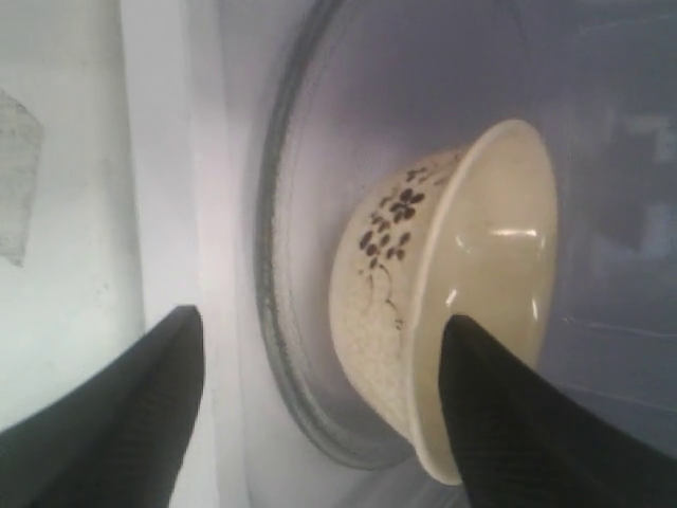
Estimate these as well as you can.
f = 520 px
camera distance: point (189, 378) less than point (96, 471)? no
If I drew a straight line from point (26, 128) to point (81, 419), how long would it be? 114 millimetres
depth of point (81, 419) 77 millimetres
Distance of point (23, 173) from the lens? 157 millimetres
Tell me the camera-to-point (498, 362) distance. 100 millimetres
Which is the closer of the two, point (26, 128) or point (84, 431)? point (84, 431)
